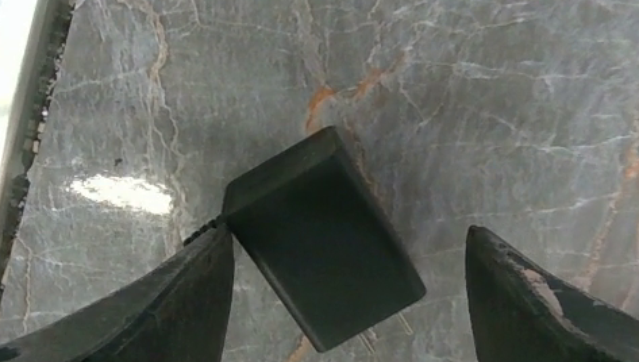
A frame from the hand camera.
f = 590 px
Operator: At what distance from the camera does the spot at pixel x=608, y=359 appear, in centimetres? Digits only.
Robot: 7.0
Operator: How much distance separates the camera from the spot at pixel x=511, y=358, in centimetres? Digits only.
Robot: 10.2
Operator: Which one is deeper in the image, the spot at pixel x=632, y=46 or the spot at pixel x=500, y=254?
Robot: spot at pixel x=632, y=46
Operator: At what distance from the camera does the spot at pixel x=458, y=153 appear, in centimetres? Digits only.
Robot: 17.1
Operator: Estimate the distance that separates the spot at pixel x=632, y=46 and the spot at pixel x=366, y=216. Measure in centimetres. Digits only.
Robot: 9.5
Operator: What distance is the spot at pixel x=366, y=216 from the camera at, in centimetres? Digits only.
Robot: 14.8
